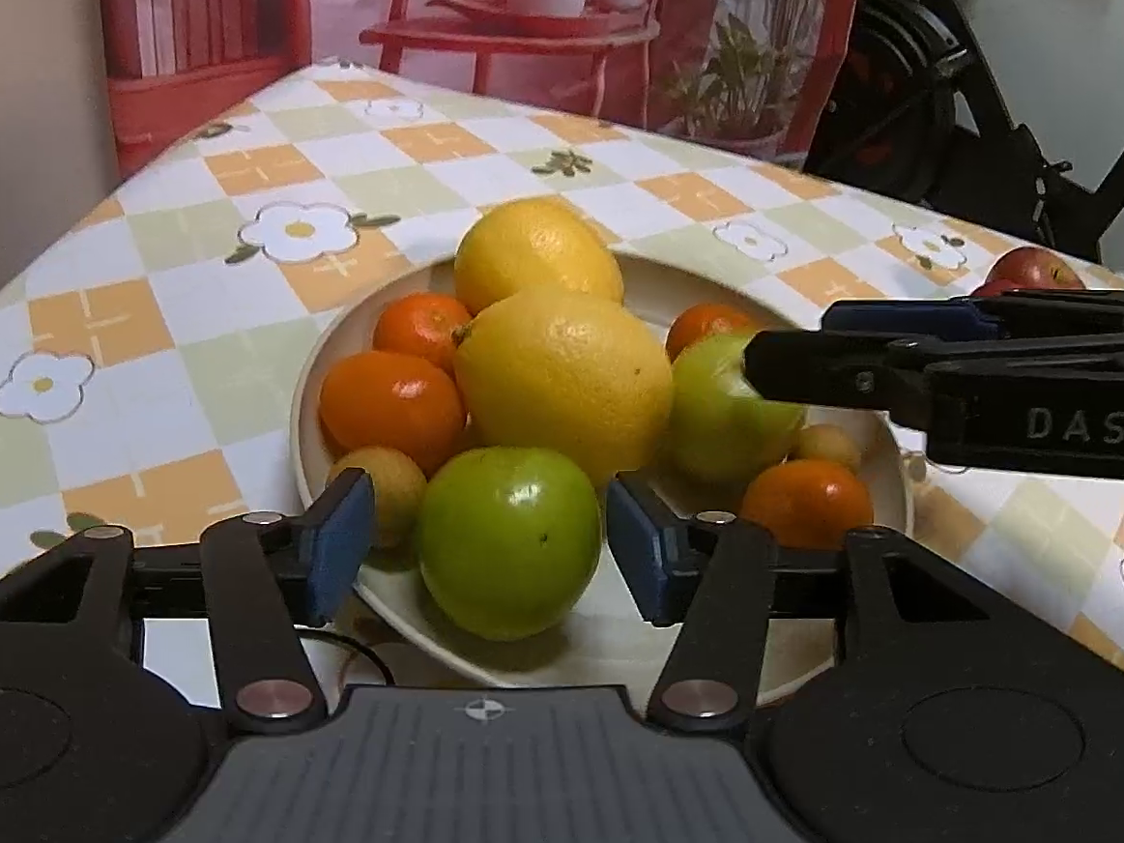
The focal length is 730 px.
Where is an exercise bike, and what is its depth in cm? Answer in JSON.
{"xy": [889, 134], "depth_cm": 124.2}
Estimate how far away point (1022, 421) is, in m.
0.106
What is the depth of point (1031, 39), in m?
1.115
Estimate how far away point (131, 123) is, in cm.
65.5
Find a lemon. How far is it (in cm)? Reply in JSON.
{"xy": [562, 370], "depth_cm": 18.3}
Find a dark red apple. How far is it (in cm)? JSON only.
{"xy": [1029, 266], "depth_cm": 28.9}
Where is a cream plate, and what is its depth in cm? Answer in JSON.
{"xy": [605, 641], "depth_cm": 17.4}
